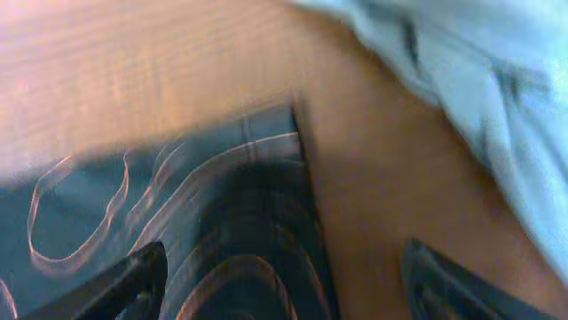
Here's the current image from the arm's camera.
| pixel 313,95 depth from viewpoint | 0.123 m |
| pixel 495,161 depth from viewpoint | 0.095 m |
| pixel 264,59 depth from viewpoint | 0.133 m |
| pixel 531,15 depth from viewpoint | 0.098 m |
| pixel 496,232 depth from viewpoint | 0.096 m |
| pixel 462,226 depth from viewpoint | 0.098 m |
| pixel 495,161 to pixel 496,232 straight line | 0.024 m |
| pixel 51,32 depth estimate | 0.169 m |
